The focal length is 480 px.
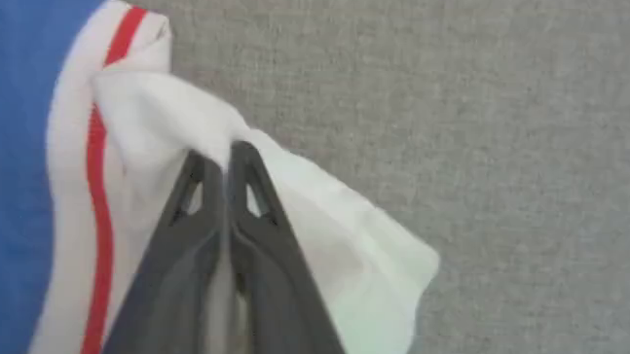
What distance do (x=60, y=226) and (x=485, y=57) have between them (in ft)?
0.397

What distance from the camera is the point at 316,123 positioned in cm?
13.2

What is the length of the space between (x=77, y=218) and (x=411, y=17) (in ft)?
0.336

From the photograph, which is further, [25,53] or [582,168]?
[582,168]

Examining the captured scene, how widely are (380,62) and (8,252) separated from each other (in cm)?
10.8

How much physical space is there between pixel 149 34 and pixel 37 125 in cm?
3.5

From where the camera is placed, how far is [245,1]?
122mm

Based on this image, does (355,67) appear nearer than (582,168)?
Yes

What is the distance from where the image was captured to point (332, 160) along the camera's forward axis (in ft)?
0.441

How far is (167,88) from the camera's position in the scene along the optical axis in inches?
4.18

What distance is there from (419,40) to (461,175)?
3.9cm

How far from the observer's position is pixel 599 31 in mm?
150

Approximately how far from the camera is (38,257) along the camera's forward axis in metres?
0.110

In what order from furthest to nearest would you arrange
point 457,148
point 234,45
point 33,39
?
point 457,148, point 234,45, point 33,39

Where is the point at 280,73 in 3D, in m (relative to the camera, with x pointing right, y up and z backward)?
(-0.008, 0.027, -0.127)

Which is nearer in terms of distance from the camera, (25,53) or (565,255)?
(25,53)

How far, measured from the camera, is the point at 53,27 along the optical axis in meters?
0.102

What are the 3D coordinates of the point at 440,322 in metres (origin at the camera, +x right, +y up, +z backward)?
(0.033, -0.039, -0.150)

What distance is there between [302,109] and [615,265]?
0.102 metres

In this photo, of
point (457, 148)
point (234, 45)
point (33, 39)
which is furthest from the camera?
point (457, 148)

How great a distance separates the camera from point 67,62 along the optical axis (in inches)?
4.07

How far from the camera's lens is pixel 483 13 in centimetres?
14.0

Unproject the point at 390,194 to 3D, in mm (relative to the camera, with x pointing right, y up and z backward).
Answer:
(20, -4, -140)
